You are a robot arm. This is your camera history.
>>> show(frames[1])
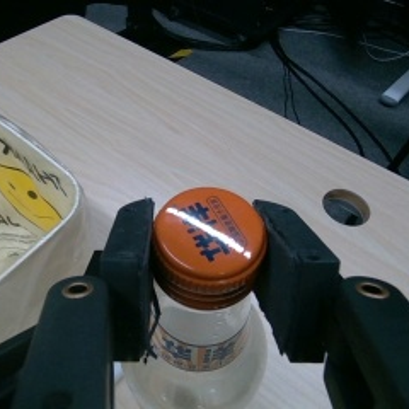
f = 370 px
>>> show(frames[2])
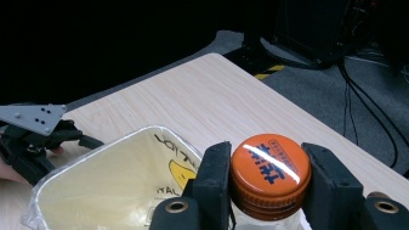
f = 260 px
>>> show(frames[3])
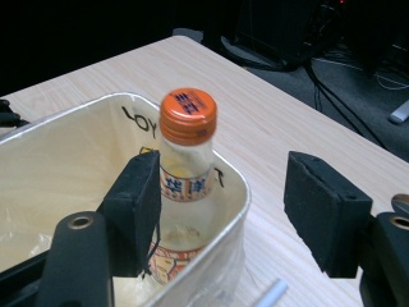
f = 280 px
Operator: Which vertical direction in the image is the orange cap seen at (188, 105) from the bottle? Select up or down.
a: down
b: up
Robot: b
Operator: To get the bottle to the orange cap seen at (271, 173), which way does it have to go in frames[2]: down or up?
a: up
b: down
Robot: a
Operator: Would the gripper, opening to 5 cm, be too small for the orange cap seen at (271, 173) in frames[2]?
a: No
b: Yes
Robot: a
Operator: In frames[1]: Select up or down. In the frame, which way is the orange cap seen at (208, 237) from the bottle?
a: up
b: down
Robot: a
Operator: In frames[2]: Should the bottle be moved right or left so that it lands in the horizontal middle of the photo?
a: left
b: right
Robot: a
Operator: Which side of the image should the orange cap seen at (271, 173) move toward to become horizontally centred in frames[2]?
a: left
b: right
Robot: a
